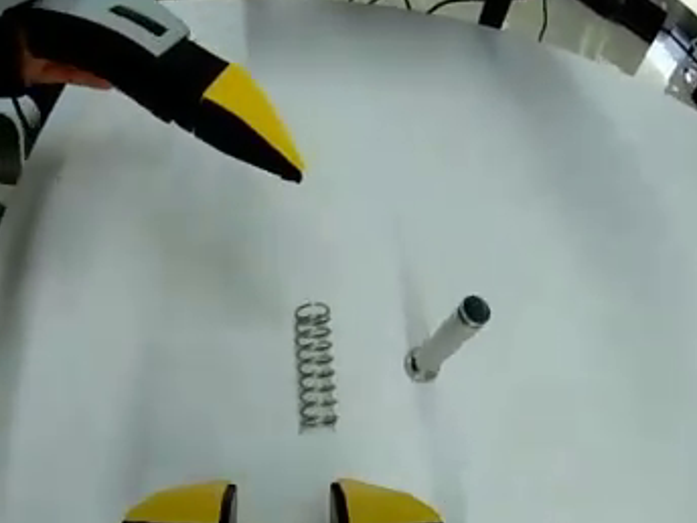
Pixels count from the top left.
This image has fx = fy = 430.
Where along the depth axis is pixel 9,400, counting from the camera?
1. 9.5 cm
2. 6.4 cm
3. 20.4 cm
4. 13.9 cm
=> 4
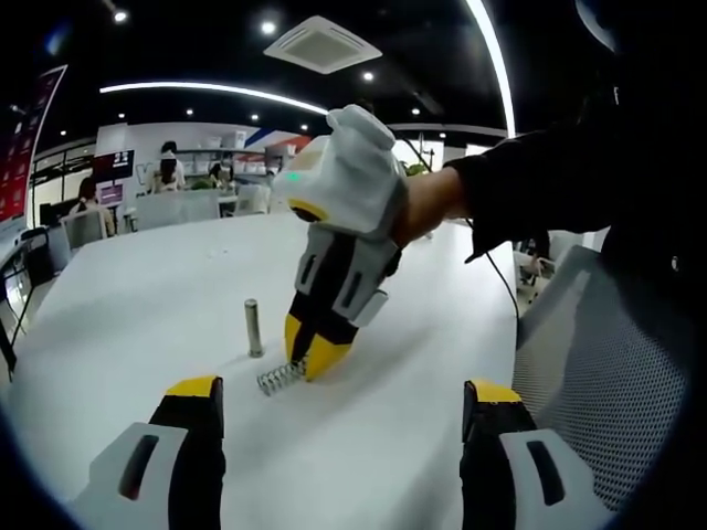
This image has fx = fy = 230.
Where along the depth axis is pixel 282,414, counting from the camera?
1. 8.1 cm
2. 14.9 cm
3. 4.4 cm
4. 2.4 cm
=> 2
